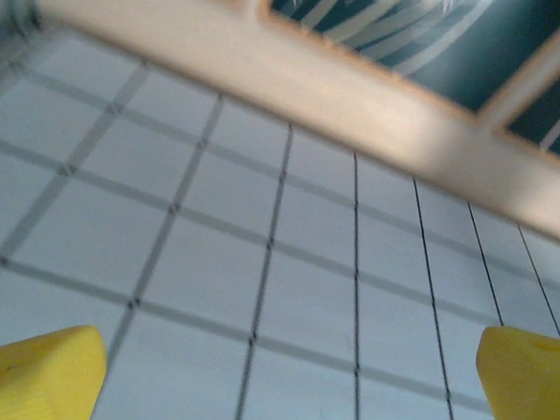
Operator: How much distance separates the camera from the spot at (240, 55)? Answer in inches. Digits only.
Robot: 18.8
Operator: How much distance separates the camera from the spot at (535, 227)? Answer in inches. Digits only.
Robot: 24.3
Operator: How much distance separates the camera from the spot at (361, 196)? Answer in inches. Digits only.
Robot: 19.1
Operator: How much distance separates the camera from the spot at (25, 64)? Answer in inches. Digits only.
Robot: 15.6
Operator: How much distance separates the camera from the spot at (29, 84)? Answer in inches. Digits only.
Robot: 15.1
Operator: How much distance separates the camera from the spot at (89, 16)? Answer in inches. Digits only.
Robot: 18.2
